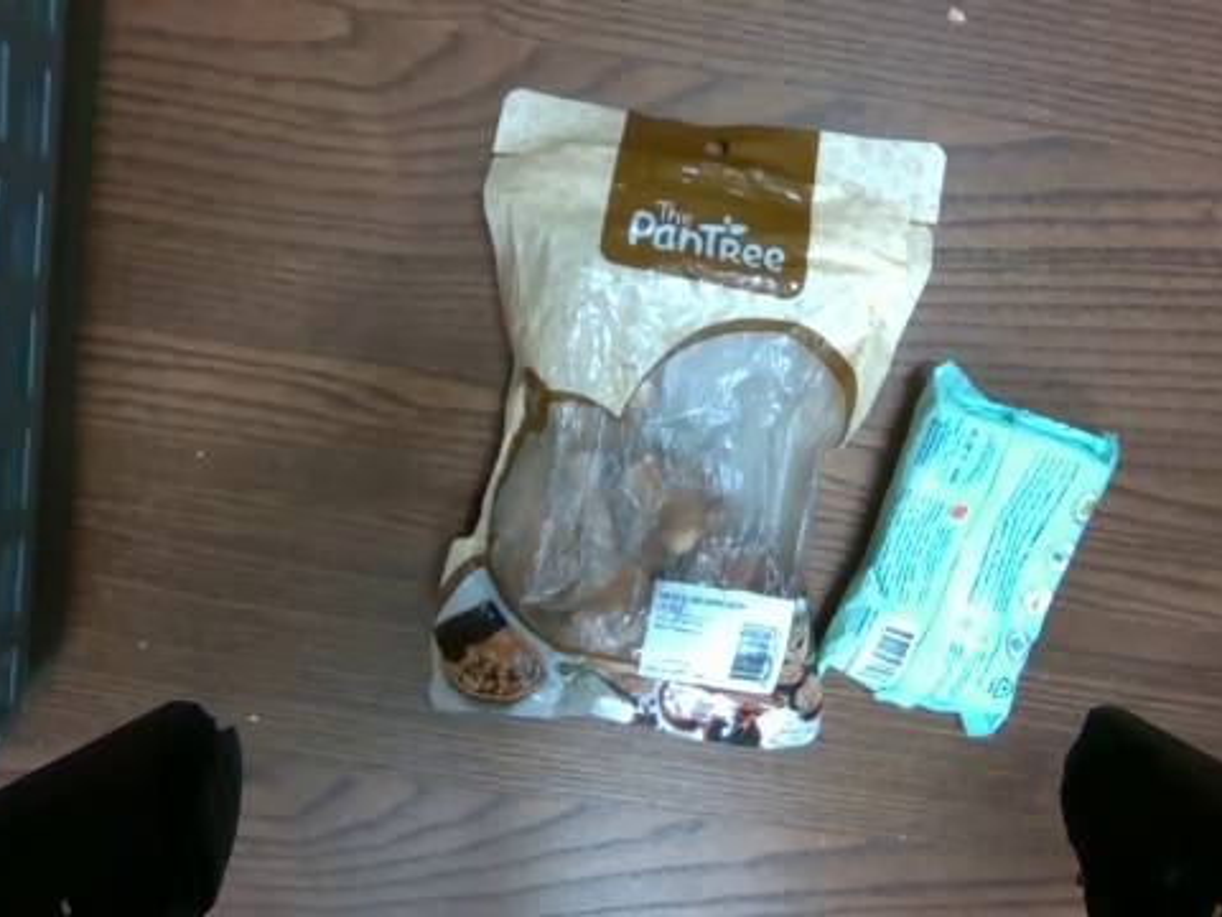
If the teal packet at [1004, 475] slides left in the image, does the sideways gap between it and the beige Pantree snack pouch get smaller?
Yes.
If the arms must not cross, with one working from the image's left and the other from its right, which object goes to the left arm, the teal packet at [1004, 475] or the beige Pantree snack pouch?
The beige Pantree snack pouch.
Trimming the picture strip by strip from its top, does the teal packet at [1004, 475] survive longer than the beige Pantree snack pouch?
Yes.
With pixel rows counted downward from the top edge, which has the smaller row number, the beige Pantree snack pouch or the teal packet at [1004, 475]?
The beige Pantree snack pouch.
